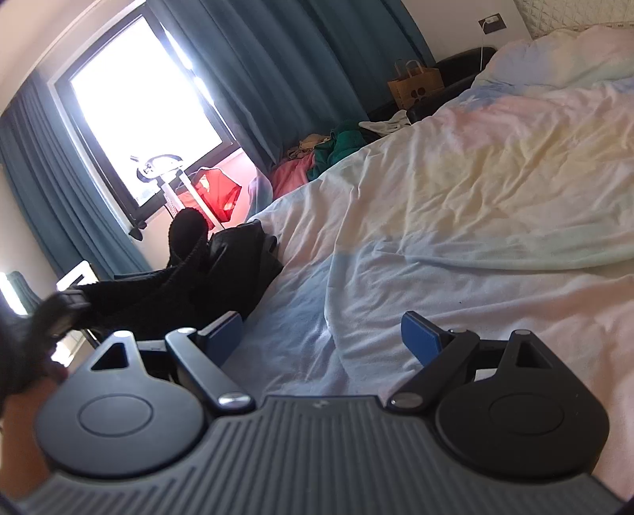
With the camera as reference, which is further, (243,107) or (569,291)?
(243,107)

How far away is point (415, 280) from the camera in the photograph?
0.290 m

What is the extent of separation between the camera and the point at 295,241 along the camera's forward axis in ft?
1.754

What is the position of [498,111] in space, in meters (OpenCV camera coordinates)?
(0.411, -0.314, 0.550)

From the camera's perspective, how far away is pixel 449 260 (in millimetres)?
280

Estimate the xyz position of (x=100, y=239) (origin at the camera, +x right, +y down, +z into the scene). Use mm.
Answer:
(-1479, -40, 1564)

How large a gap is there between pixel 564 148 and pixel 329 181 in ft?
1.668

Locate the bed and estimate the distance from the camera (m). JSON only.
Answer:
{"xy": [456, 198], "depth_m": 0.400}

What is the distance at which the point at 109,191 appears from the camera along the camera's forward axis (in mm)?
1657

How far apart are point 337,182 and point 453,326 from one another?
49.6cm

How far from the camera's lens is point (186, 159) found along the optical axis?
5.794 ft

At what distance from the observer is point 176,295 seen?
33.1cm

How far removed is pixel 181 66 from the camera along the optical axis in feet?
4.987

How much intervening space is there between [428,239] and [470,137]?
0.331 m

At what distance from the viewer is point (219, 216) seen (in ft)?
4.775

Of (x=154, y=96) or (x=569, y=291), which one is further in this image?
(x=154, y=96)

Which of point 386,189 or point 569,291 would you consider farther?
point 386,189

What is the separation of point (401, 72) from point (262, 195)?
1.124 metres
